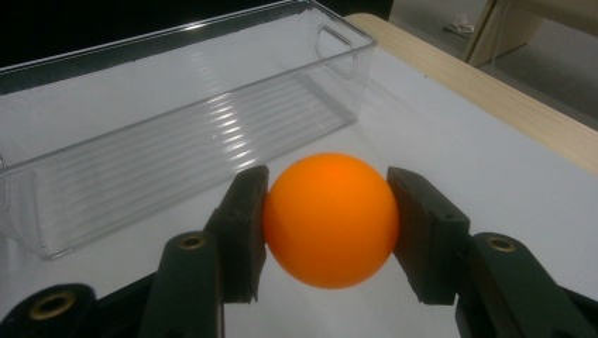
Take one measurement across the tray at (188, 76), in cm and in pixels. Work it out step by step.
Actual span ≈ 12.1 cm
Edge pixels: (162, 31), (201, 190)
Span in the image = sqrt((201 - 162)^2 + (190 - 31)^2) = 164 px
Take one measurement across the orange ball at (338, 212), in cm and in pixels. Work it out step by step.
Actual span ≈ 3.4 cm
Edge pixels: (283, 267), (378, 173)
Span in the image = sqrt((378 - 283)^2 + (267 - 173)^2) = 134 px
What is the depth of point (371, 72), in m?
0.326
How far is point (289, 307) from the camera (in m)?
0.172
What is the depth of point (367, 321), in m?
0.168
